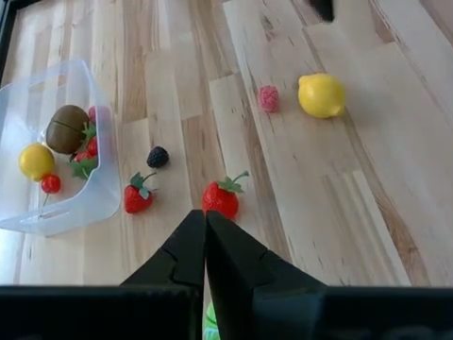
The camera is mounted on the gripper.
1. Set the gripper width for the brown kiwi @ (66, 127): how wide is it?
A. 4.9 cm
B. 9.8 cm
A.
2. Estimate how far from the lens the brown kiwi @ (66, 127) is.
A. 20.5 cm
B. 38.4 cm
B.
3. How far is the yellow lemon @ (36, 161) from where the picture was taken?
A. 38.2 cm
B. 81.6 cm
A.
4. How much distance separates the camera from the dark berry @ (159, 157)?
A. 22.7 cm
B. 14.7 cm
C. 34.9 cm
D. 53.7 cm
C.
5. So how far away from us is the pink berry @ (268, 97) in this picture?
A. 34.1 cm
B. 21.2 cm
A.
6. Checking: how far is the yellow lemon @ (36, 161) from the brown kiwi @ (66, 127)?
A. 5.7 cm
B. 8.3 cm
A.
